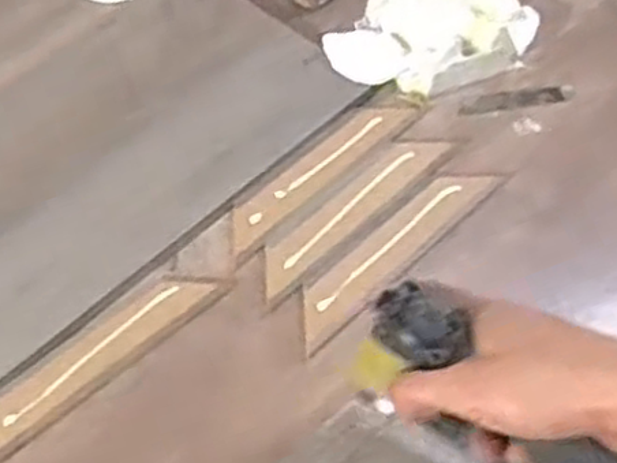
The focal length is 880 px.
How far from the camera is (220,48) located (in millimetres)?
771

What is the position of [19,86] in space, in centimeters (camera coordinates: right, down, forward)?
(-25.0, -12.7, 73.6)

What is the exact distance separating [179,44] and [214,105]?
76 mm

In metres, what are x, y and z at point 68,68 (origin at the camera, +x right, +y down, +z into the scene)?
(-0.208, -0.142, 0.746)

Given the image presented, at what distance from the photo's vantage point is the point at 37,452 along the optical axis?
1.983 ft

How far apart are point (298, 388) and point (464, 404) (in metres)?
0.203

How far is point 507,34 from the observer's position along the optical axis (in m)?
0.812

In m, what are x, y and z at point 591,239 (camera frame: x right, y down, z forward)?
(0.214, 0.006, 0.759)

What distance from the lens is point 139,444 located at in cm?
62.2

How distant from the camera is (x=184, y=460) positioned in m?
0.620

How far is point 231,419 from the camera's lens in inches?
25.11

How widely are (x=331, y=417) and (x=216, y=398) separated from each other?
81mm

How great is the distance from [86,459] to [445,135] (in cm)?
40.4

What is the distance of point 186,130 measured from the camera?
2.374 feet

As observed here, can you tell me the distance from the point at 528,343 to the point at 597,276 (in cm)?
29.4

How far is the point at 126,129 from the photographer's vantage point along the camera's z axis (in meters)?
0.721

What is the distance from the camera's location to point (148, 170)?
71.0 cm
